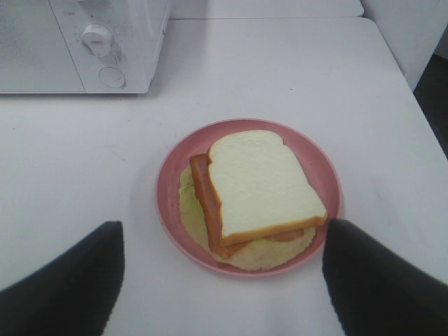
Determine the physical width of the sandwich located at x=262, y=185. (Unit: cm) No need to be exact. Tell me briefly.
For the sandwich located at x=262, y=185, the width is 14 centimeters.
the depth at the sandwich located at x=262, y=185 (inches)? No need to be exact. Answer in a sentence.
In this image, the depth of the sandwich located at x=262, y=185 is roughly 15 inches.
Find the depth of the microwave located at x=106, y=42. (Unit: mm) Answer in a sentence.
The microwave located at x=106, y=42 has a depth from the camera of 441 millimeters.
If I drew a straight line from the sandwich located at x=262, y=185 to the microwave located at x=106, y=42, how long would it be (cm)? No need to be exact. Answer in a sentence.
The estimated distance from the microwave located at x=106, y=42 to the sandwich located at x=262, y=185 is 27 centimeters.
